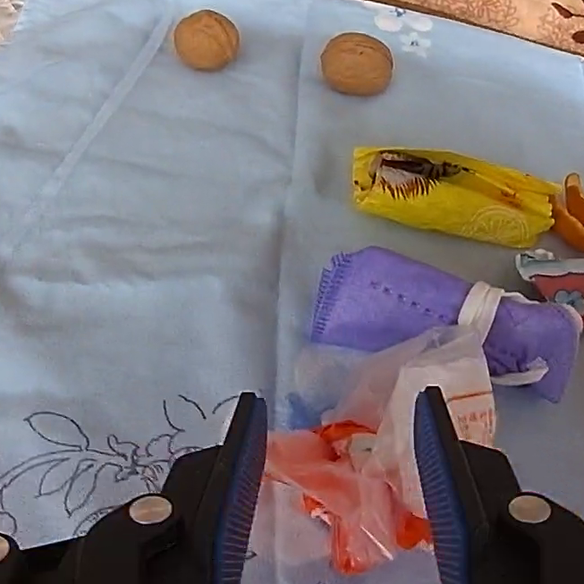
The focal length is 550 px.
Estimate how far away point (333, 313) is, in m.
0.185
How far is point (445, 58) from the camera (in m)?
0.340
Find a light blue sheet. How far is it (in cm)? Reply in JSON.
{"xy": [96, 254], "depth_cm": 19.6}
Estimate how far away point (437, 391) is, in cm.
11.6
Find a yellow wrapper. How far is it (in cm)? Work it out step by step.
Location: (453, 194)
Edges: (444, 231), (460, 154)
Span in the image = √((460 − 444)² + (231 − 154)²) = 79 px
Actual span ≈ 3.5 cm
Depth = focal length × actual span / span in the image = 550 × 3.5 / 79 = 24.4 cm
